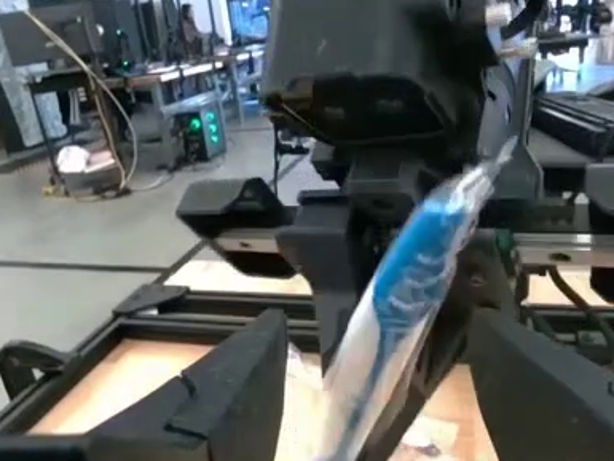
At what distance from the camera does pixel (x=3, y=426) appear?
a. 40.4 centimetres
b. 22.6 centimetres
a
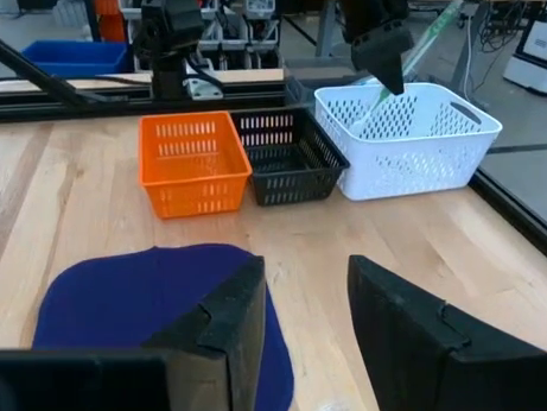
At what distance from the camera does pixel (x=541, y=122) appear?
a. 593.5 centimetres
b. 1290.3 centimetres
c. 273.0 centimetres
c
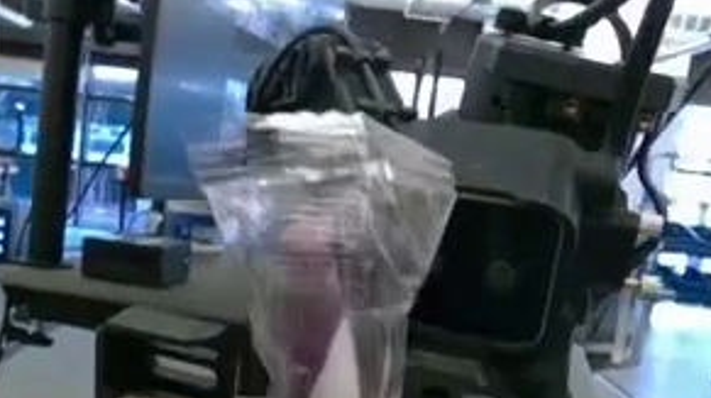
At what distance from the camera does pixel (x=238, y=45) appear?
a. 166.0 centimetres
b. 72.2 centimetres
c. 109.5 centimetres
c
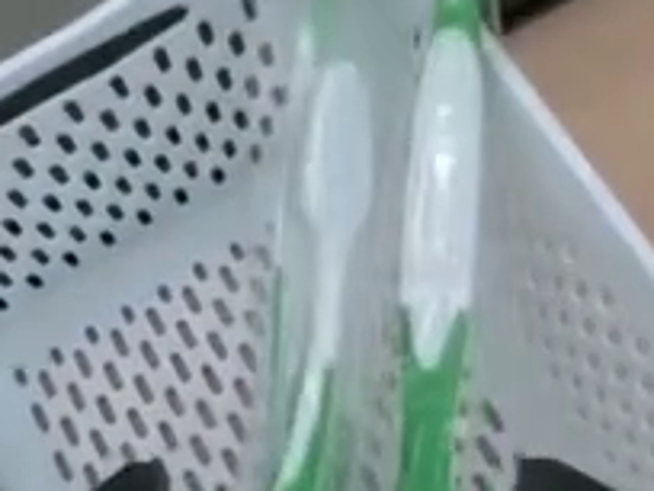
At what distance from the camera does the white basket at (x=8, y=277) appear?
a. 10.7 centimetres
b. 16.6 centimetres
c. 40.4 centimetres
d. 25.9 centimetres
d
